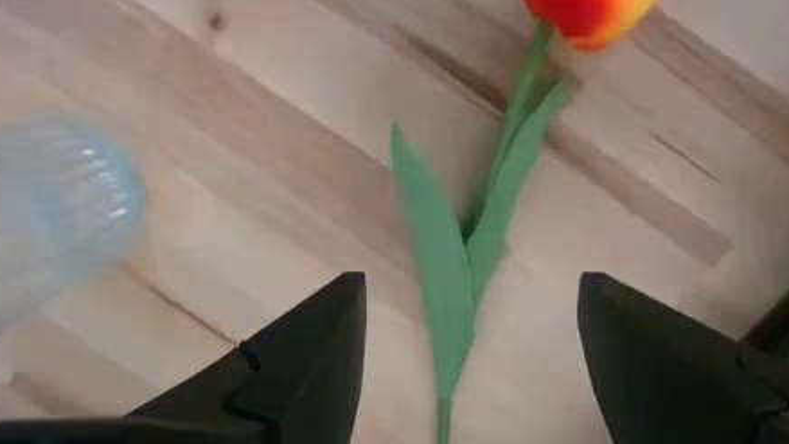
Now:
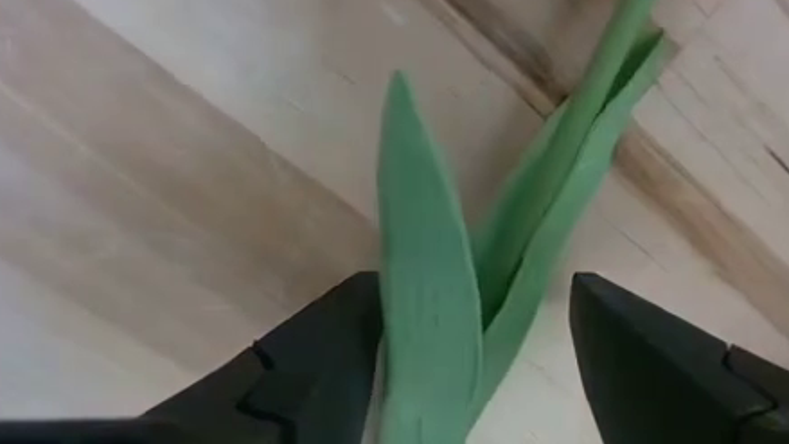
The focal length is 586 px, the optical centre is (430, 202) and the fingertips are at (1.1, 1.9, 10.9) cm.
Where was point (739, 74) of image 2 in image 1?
[623, 91]
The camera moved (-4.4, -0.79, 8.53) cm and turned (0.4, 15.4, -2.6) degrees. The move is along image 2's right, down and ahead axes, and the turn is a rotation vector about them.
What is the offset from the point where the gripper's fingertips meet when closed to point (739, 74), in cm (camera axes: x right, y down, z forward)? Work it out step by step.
Match in image 1: (623, 91)
Lens distortion: small
Without the rotation = (623, 91) rotated by (-0.4, -15.4, 2.6) degrees = (463, 106)
Disparity in x = 463 - 739 = -276 px
Pixels from centre = 463 - 430 = 33 px
Depth = (focal length · move right - pixels from centre · move ahead) / disparity = (586 · (-4.4) - 33 · 8.53) / (-276) = (-2578.4 - 281.49) / (-276) = -2859.89 / (-276) = 10.4 cm
Right of the camera = (x - centre x) · depth / focal length = (739 - 430) · 10.4 / 586 = 5.5 cm
Down from the camera = (y - centre y) · depth / focal length = (74 - 202) · 10.4 / 586 = -2.3 cm
From the fingertips = (right, down, depth) - fingertips = (5.5, -2.3, 10.4) - (1.1, 1.9, 10.9) = (4.4, -4.2, -0.5) cm
Is that point where the fingertips would close? no
